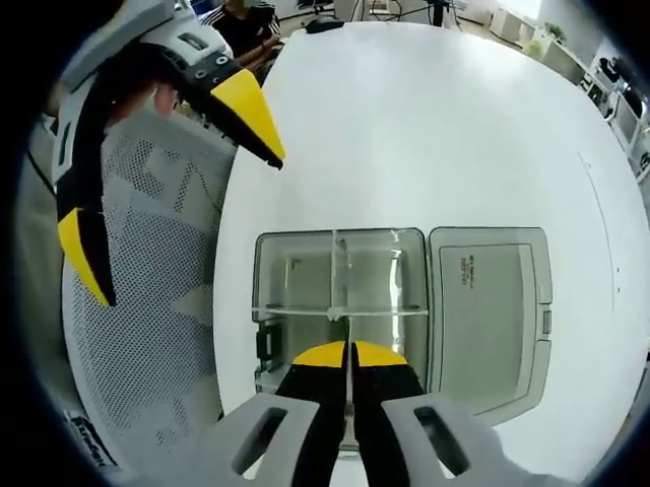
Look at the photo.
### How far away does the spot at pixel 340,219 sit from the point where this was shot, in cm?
19 centimeters

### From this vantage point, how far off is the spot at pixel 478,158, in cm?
19 centimeters

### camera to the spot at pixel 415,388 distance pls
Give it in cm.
6 centimeters

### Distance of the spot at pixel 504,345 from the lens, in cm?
13 centimeters

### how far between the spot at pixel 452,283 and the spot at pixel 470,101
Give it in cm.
27 centimeters

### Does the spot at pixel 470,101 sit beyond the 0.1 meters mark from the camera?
Yes

